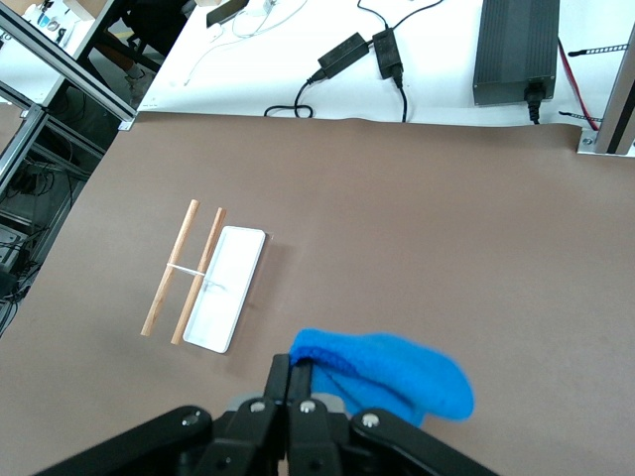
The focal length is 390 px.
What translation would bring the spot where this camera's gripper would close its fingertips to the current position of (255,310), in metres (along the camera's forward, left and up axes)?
(0.550, 0.109, -0.073)

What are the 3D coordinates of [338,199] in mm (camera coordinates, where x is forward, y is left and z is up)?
(732, -36, 76)

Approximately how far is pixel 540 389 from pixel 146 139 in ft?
3.62

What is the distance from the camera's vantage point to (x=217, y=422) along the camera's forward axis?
0.12 metres

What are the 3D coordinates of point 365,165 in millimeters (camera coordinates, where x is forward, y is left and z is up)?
(738, -87, 143)

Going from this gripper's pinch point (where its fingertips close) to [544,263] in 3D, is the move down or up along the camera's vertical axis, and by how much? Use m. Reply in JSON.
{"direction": "up", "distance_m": 0.026}

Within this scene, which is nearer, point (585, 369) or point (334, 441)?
point (334, 441)

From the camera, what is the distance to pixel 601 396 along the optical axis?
0.46 meters

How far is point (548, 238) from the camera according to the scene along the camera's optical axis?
1.803 feet

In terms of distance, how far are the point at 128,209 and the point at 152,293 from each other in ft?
0.94

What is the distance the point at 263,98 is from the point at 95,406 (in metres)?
0.78

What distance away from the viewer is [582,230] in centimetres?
53.4

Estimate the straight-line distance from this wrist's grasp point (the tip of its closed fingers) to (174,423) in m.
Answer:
0.07

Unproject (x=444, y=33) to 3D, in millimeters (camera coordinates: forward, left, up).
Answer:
(786, -258, 426)

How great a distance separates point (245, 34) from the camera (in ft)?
3.62

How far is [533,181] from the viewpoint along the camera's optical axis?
59.0cm

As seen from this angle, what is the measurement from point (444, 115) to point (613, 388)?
0.49 m

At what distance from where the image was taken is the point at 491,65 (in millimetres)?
648

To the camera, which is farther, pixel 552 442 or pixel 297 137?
pixel 297 137

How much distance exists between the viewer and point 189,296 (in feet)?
2.25

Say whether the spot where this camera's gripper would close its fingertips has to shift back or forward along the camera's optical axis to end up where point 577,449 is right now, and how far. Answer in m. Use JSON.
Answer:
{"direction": "forward", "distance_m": 0.282}

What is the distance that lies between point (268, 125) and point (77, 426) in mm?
765

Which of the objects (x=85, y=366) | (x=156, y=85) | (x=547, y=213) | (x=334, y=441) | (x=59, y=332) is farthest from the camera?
(x=156, y=85)

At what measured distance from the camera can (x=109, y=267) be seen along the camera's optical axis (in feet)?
3.09

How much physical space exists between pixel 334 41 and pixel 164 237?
0.62 meters

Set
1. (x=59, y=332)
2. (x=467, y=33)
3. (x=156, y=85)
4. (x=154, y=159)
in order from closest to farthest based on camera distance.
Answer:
(x=467, y=33), (x=59, y=332), (x=154, y=159), (x=156, y=85)

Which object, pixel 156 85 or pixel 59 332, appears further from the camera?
pixel 156 85
